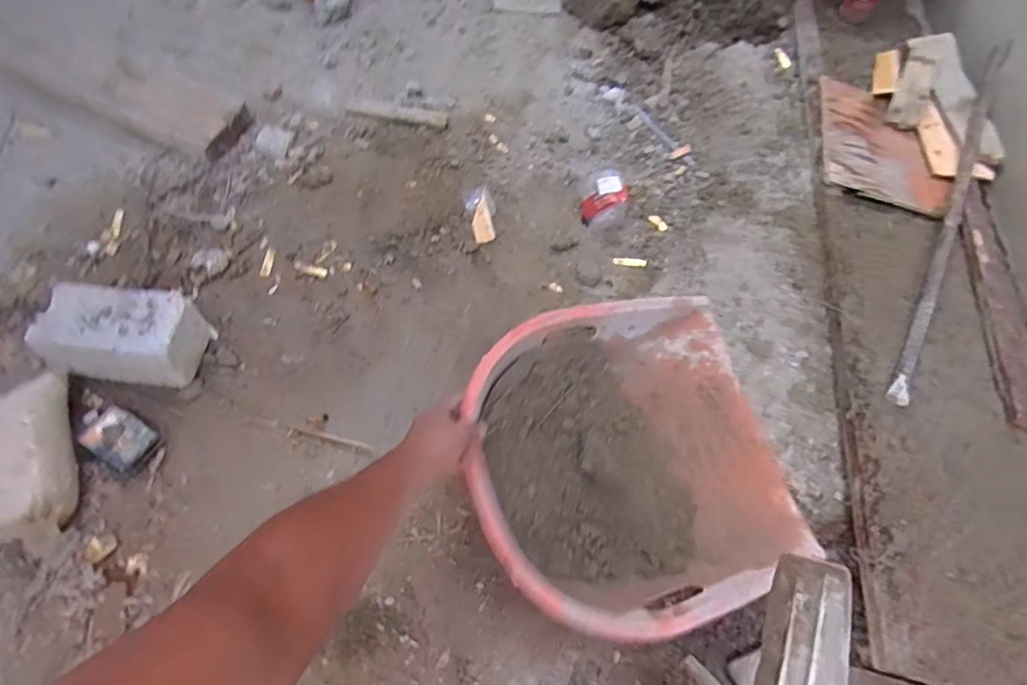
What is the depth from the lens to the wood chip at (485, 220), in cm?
101.2
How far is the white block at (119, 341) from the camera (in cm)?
78.5
